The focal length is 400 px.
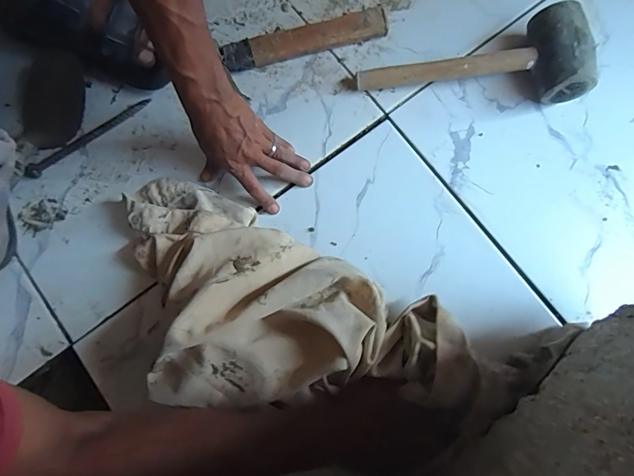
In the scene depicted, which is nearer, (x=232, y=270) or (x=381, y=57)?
(x=232, y=270)

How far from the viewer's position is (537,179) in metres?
0.52

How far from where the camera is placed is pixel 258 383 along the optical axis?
411mm

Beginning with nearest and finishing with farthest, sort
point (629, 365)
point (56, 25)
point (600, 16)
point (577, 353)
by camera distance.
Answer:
point (629, 365)
point (577, 353)
point (56, 25)
point (600, 16)

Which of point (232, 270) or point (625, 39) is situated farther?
point (625, 39)

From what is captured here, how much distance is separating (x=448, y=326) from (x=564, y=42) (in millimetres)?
373

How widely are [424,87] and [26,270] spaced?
0.58m

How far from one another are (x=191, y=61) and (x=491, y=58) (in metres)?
0.37

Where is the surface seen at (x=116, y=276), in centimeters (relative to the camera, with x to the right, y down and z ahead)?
(-25.6, 4.9, 50.5)

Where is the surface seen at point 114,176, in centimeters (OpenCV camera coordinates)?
(-27.1, -8.2, 52.8)

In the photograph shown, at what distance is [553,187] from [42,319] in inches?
26.64

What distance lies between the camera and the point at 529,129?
0.54 metres

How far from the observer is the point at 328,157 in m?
0.53

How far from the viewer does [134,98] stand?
21.58 inches

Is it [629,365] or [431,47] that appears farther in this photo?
[431,47]

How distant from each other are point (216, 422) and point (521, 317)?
0.37 m

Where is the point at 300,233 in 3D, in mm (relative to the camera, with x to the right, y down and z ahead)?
(-21, -6, 509)

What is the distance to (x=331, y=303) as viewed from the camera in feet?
1.41

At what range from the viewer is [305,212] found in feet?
1.69

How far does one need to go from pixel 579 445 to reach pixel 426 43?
1.660 ft

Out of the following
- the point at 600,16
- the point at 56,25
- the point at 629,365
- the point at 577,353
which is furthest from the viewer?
the point at 600,16

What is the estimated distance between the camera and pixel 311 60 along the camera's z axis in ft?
1.82

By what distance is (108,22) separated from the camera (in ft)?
1.65
